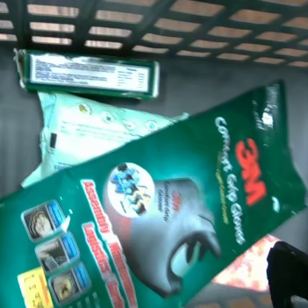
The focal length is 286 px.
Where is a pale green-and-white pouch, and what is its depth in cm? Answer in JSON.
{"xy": [95, 132], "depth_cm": 20.7}
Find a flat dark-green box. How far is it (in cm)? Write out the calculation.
Location: (87, 72)
Edges: (17, 68), (158, 81)
Size in pixels = √((158 − 17)² + (81 − 68)²) = 142 px
Real size ≈ 9.8 cm
Depth = focal length × real size ÷ size in pixels = 286 × 9.8 ÷ 142 = 19.7 cm
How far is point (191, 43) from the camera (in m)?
0.196
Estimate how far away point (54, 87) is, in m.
0.195
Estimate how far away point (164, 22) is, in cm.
16.2
